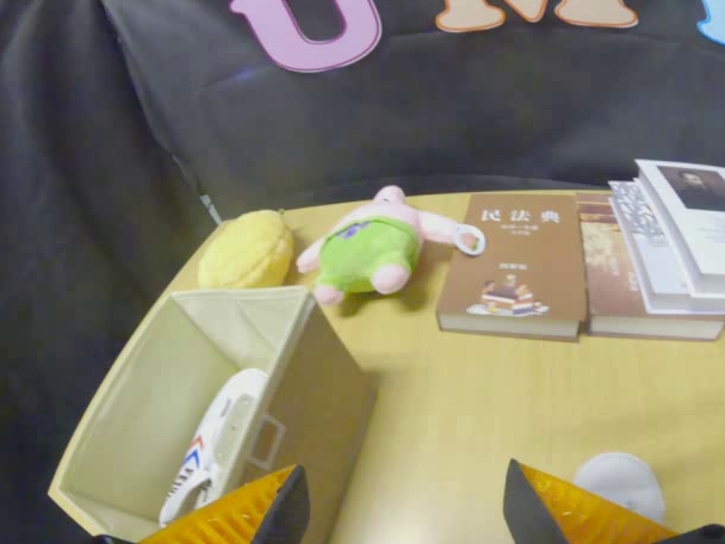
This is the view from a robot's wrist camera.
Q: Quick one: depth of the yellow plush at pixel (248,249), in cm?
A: 57.8
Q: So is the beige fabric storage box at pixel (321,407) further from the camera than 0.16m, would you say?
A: yes
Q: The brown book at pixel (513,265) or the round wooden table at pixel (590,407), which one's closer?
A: round wooden table
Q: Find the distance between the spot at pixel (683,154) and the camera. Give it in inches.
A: 20.8
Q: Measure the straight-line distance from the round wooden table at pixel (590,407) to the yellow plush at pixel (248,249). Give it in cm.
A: 51.1
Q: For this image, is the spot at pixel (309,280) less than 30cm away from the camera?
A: no
